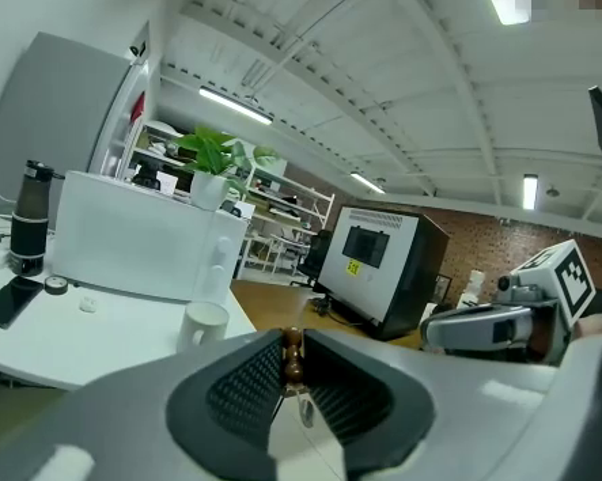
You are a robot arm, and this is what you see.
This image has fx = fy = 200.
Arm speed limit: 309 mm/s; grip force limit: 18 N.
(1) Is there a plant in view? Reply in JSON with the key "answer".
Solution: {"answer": "yes"}
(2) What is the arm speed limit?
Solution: The arm speed limit is 309 mm/s.
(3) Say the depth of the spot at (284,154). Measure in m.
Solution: Roughly 4.07 m.
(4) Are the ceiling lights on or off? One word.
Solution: On
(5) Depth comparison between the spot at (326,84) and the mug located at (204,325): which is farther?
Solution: The spot at (326,84).
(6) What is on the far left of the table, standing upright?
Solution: It is a dark bottle or tumbler.
